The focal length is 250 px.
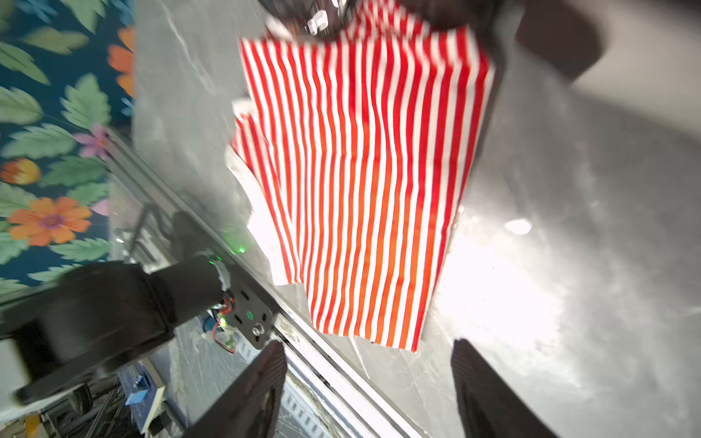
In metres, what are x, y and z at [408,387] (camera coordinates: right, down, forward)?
(0.038, 0.147, 0.218)

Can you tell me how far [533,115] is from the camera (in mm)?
138

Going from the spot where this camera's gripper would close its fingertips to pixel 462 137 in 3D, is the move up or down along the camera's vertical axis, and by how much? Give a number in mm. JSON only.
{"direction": "up", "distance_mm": 94}

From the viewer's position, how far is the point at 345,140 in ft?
0.605

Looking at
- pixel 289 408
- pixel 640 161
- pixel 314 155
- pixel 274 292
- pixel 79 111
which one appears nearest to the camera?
pixel 640 161

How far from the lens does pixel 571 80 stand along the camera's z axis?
128mm

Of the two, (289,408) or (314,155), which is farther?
(289,408)

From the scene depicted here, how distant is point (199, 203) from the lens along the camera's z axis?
0.309 m

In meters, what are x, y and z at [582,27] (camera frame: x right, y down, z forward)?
(0.108, -0.087, 0.122)

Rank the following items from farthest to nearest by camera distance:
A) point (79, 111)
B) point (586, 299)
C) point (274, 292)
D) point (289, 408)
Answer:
1. point (79, 111)
2. point (289, 408)
3. point (274, 292)
4. point (586, 299)

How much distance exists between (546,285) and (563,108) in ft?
0.320

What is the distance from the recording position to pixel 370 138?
0.176 meters

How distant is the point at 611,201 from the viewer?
131 mm

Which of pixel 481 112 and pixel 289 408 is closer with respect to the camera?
pixel 481 112

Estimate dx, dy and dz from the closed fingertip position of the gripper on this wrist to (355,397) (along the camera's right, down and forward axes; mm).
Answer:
(-9, 126, 154)

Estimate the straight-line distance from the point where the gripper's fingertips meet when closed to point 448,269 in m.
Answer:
0.106

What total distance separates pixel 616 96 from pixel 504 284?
0.113 m

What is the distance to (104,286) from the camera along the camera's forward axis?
0.202m

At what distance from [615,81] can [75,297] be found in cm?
37.2

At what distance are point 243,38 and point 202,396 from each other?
51.2 centimetres

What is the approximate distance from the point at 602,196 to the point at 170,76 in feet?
1.351

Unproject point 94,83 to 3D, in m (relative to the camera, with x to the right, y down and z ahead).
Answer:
(-0.393, -0.174, 0.356)

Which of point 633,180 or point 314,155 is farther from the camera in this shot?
point 314,155

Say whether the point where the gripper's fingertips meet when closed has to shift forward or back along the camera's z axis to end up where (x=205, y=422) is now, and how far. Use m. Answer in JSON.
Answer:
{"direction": "back", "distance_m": 0.036}

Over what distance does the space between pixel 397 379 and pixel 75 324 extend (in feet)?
0.837

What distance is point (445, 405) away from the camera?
204 mm

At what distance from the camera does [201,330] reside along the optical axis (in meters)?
0.368
